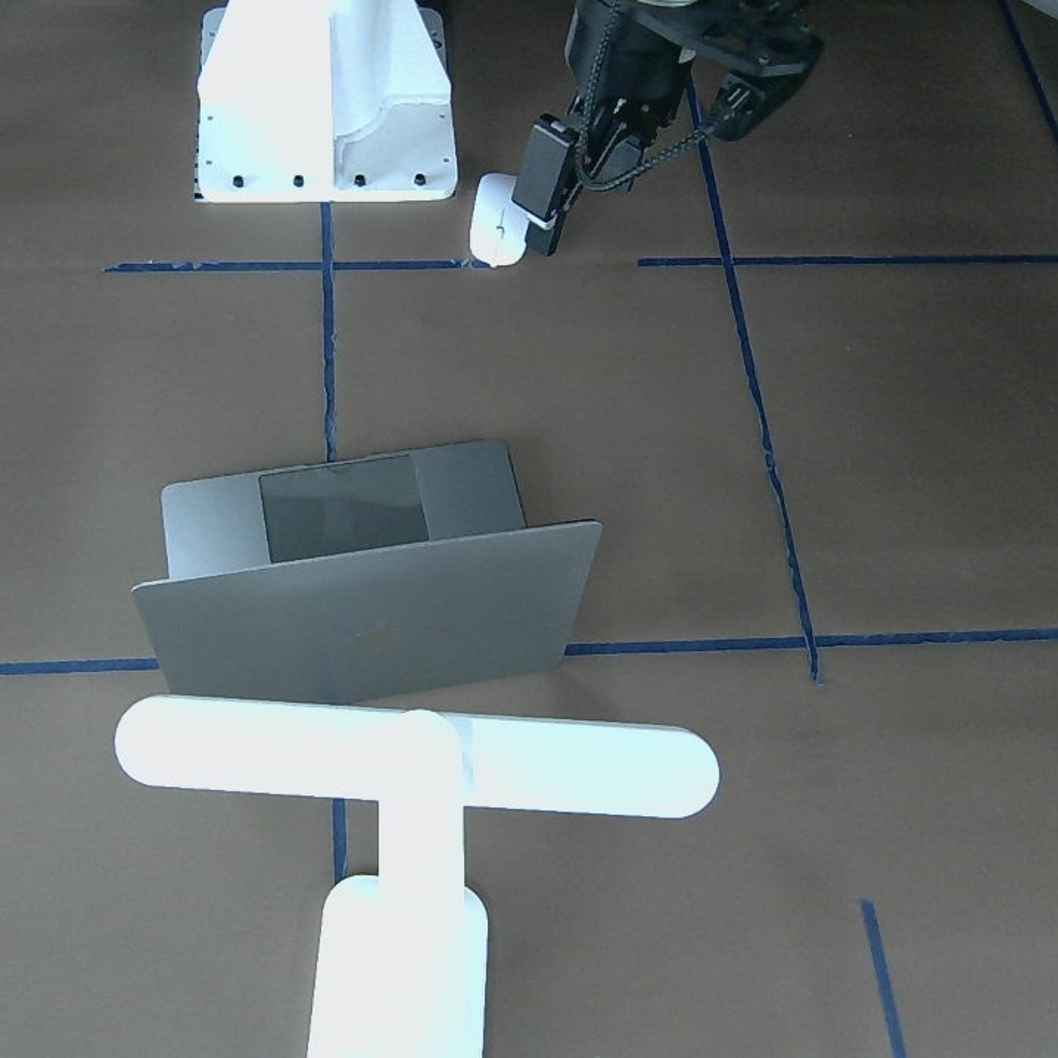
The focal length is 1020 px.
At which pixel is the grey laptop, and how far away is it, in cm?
(401, 575), 66.5 cm
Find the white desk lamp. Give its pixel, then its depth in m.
(401, 958), 0.422 m
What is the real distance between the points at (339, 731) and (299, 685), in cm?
30.1
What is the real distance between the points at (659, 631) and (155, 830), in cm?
43.6
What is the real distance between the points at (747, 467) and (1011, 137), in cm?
55.1
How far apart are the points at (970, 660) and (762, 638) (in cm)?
17.2
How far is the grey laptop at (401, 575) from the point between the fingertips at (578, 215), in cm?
27.6
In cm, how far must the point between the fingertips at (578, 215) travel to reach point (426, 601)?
28.4
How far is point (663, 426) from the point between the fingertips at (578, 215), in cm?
29.4
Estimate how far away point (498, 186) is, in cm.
102.1
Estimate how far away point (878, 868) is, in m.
0.784
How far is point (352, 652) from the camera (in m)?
0.736
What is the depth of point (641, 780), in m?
0.463
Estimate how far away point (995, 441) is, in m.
0.952
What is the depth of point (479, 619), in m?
0.736
